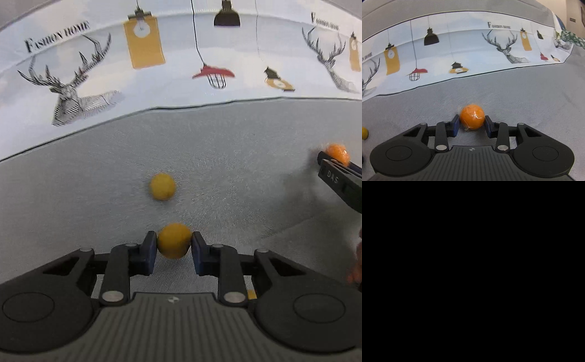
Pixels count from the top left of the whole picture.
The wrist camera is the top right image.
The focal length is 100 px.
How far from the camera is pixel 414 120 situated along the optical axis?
0.508 ft

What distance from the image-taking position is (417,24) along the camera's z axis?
27.5cm

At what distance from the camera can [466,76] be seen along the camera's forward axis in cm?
27.2

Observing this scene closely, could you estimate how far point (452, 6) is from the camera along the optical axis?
0.944 feet

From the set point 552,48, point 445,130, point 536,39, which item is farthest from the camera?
point 552,48

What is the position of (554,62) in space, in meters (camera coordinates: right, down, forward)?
(0.461, -0.172, 0.434)

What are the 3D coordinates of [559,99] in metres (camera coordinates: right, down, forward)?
(0.217, 0.015, 0.196)

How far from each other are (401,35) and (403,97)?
24.8 cm

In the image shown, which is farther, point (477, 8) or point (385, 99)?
point (477, 8)

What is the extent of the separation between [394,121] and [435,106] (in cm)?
8.7

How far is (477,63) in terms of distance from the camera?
1.104 feet

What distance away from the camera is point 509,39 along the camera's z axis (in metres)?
0.41

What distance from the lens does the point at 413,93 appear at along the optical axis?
0.699 feet

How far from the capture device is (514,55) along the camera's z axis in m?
0.41

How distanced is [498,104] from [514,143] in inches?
3.39

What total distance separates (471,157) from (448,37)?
379mm

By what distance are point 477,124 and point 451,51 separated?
31.0cm

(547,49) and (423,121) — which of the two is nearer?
(423,121)

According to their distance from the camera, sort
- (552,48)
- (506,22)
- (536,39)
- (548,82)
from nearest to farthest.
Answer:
1. (548,82)
2. (506,22)
3. (536,39)
4. (552,48)

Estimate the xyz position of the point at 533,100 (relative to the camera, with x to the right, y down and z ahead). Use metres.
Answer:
(0.129, 0.015, 0.194)

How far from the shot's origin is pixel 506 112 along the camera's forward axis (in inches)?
6.75

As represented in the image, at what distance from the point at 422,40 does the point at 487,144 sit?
0.37 metres

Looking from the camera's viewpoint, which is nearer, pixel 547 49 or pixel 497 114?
pixel 497 114
